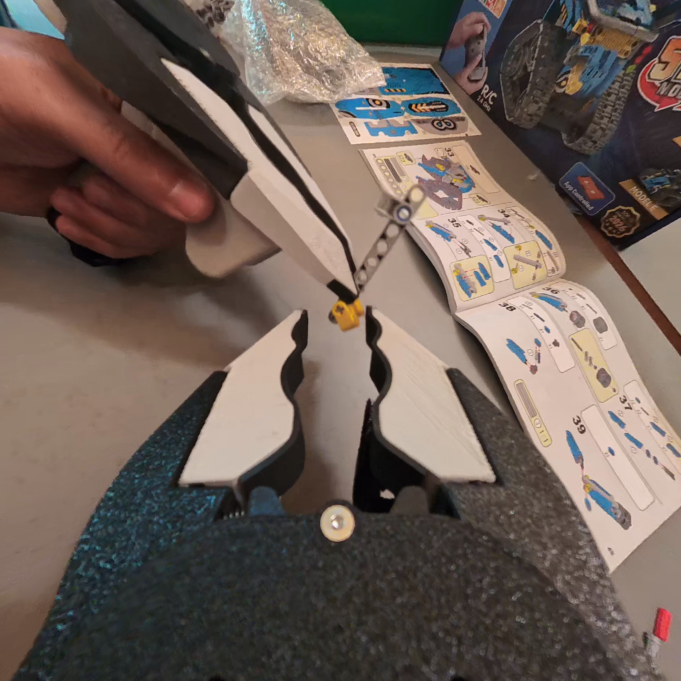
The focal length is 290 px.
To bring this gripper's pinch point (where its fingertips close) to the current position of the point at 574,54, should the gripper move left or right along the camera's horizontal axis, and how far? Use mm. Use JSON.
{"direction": "right", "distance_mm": 214}

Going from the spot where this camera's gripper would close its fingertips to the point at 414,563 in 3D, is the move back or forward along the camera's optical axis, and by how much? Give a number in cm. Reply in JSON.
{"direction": "back", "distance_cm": 10.6}

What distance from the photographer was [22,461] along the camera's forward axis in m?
0.138

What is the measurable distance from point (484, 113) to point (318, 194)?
0.346 meters

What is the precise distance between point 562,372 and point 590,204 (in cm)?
21.3

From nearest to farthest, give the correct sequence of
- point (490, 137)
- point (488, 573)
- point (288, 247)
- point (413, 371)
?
point (488, 573), point (413, 371), point (288, 247), point (490, 137)

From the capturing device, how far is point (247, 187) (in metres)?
0.099

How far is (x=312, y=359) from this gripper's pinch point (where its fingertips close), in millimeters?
49

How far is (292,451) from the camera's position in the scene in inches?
2.79

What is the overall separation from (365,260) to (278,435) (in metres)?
0.087

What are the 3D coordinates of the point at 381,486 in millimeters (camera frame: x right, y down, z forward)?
(24, 85, 167)

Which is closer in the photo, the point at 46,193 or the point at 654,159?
the point at 46,193

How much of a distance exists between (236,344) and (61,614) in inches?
5.69

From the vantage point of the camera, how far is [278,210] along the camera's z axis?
0.104 metres

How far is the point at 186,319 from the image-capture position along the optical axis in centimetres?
18.1

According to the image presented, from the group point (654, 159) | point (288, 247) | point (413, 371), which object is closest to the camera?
point (413, 371)

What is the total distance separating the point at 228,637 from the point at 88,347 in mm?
182

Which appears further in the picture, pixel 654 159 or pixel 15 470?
pixel 654 159

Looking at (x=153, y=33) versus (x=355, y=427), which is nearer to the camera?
(x=153, y=33)

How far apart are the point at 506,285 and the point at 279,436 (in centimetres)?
23.6

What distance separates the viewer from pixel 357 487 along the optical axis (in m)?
0.164

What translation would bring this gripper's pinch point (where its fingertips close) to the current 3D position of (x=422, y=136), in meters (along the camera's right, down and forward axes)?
(0.088, -0.203, 0.153)

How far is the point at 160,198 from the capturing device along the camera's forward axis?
0.356ft

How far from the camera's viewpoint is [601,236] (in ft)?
1.000

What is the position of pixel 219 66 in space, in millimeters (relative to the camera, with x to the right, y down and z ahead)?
(-50, -115, 119)

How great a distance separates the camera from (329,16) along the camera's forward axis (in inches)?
10.28

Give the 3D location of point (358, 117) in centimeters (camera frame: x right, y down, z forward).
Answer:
(1.8, -22.9, 29.3)
